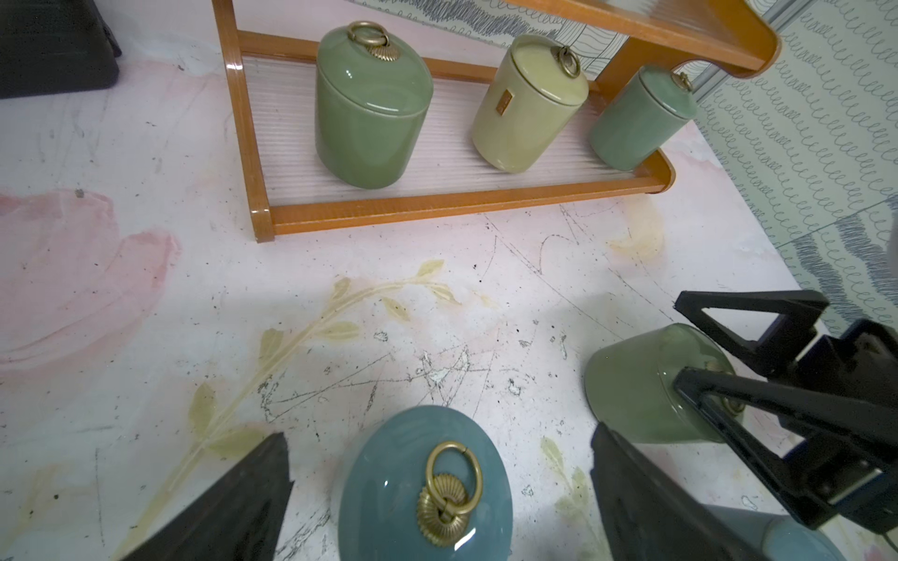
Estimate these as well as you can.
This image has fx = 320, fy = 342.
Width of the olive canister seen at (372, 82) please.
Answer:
7.2 cm
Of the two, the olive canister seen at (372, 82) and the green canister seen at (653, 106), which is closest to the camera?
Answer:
The olive canister
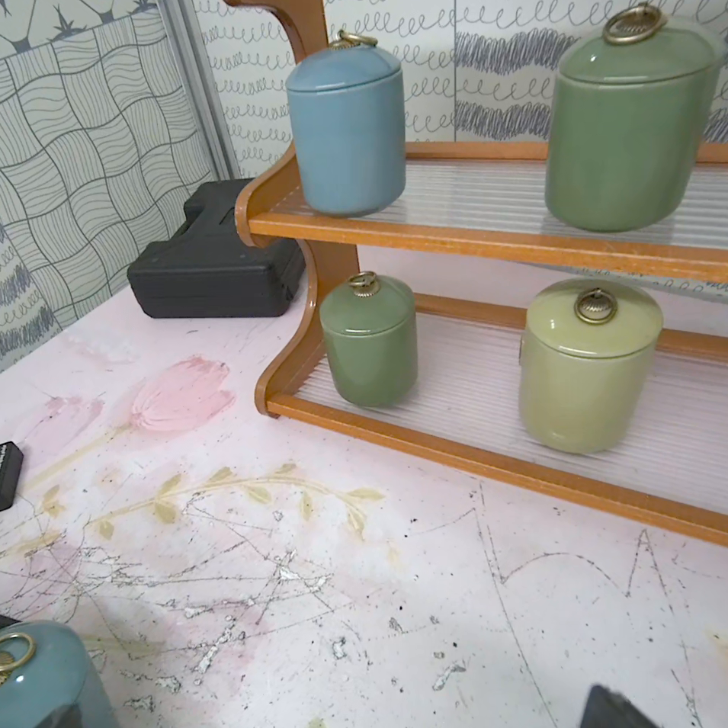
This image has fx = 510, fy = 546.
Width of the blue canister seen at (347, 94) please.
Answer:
7.2 cm
